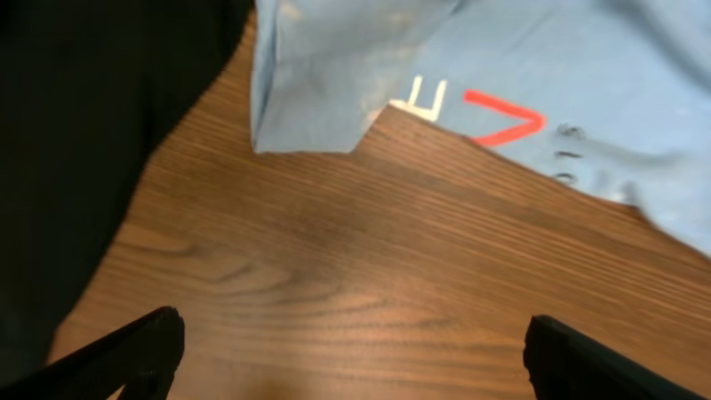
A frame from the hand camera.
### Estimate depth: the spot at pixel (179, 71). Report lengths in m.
Roughly 0.200 metres.

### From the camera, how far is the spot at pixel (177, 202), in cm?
The depth is 22.9 centimetres.

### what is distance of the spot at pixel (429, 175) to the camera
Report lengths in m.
0.228 metres from the camera.

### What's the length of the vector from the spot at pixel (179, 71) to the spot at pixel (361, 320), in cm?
Around 19.4 centimetres.

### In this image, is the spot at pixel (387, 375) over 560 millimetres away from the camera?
nope

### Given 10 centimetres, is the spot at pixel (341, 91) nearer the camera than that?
nope

